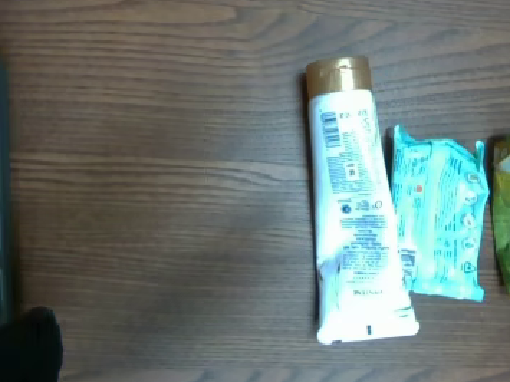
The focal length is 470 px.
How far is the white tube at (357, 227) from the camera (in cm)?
34.6
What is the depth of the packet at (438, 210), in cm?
36.0
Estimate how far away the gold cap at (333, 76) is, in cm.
34.3
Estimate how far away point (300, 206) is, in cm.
37.0
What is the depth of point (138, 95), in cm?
35.7
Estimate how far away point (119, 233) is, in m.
0.352
